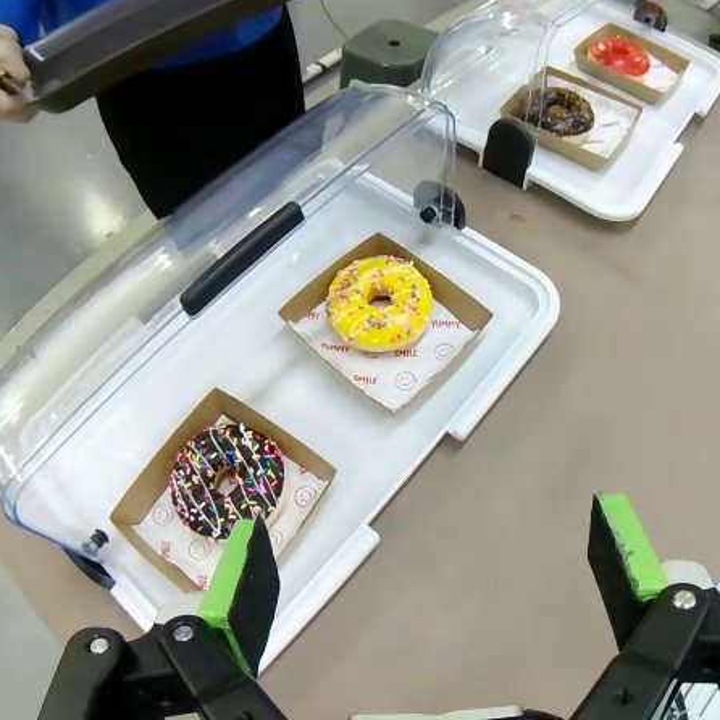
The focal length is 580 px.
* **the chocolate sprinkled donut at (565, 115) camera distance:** 0.651m
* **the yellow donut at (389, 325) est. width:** 0.090m
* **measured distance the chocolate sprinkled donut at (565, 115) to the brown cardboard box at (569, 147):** 0.055m
